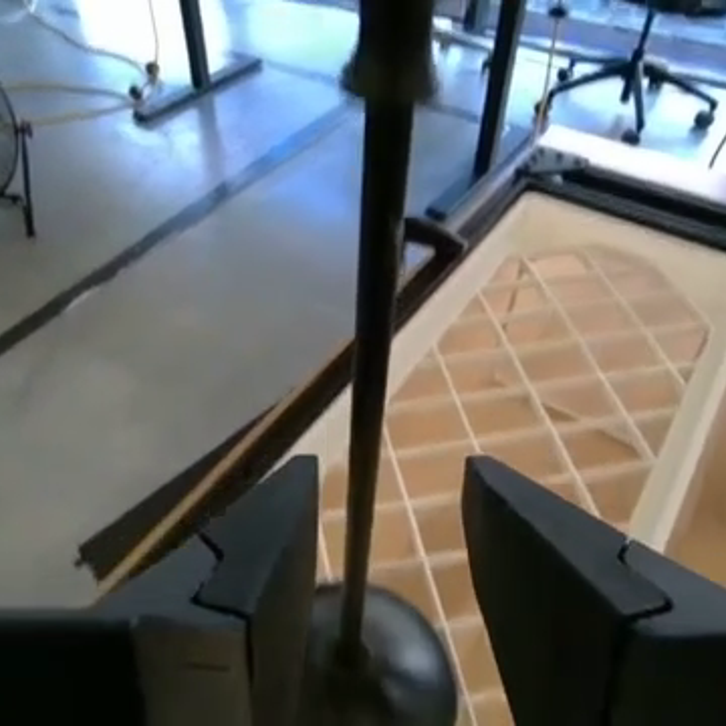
> Give the fingertip-relative position of the black stem at 382,303, gripper frame.
Left by 3 mm, up by 33 mm, back by 7 mm
